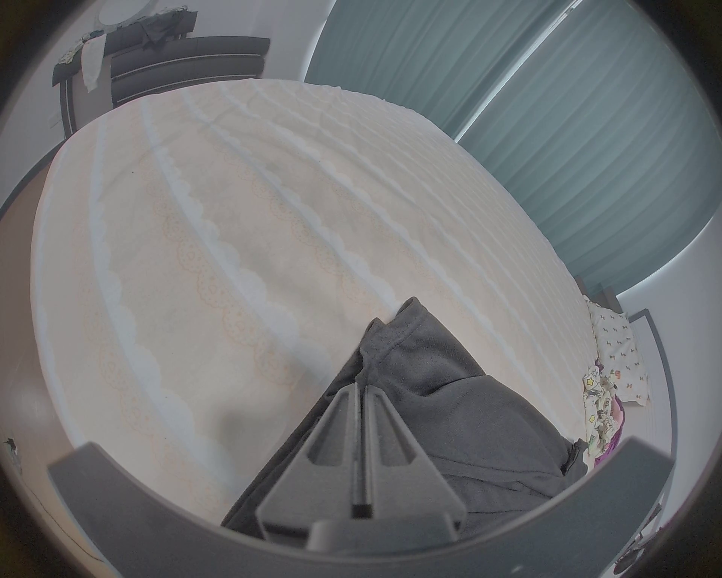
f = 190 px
- distance camera the spot at pixel (246, 158)
Measure in centimeters.
- 15.9 cm
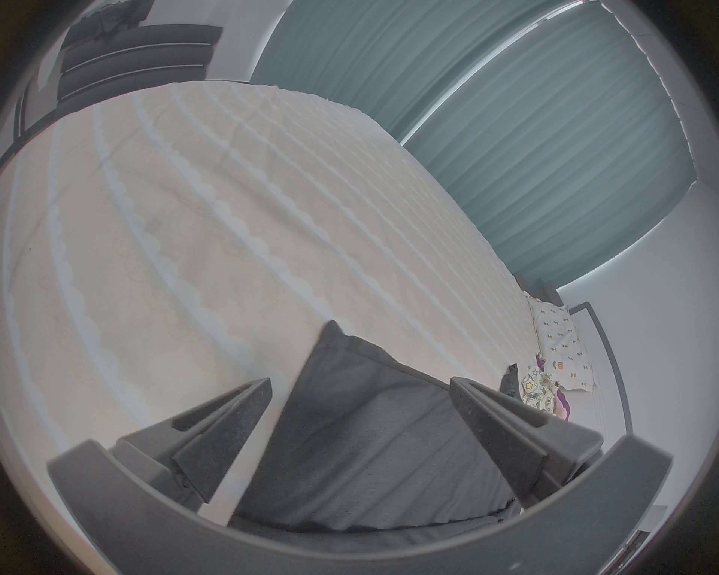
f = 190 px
- distance camera the spot at pixel (374, 107)
Measure in centimeters.
- 104.4 cm
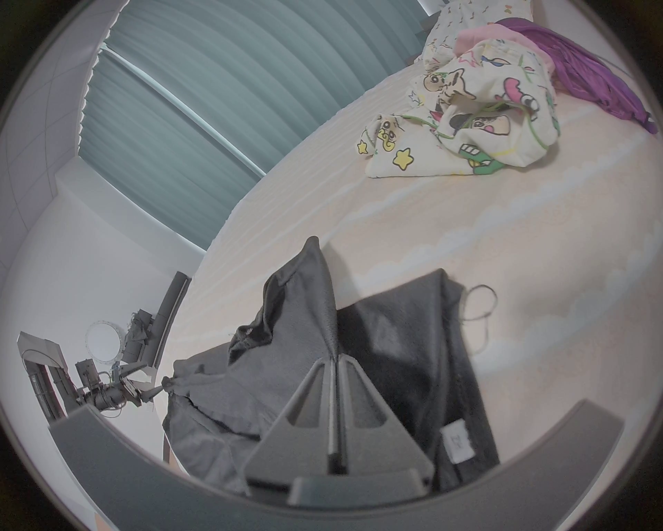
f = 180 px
- distance camera the spot at pixel (311, 311)
Measure in centimeters.
- 13.7 cm
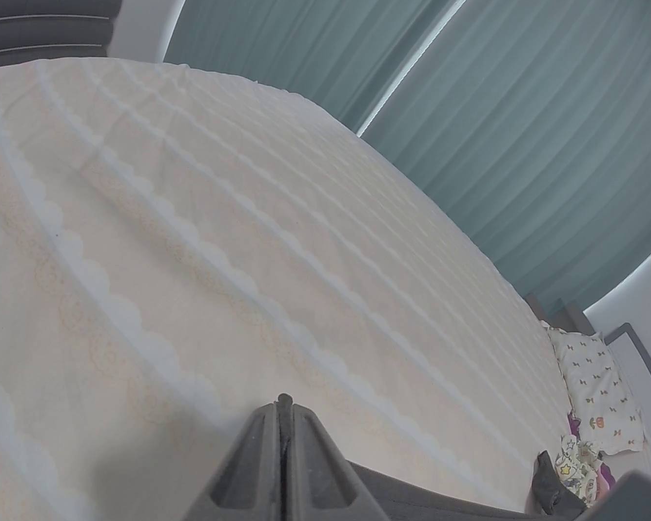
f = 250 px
- distance camera the spot at pixel (123, 186)
Measure in centimeters.
- 15.2 cm
